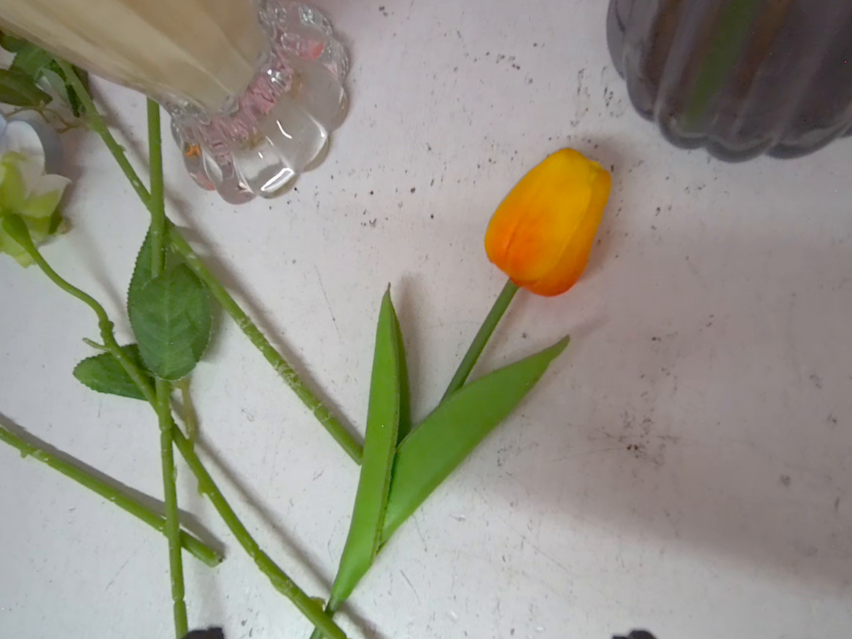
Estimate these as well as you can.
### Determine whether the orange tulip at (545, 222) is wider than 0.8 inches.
yes

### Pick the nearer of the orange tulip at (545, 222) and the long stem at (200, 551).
the orange tulip

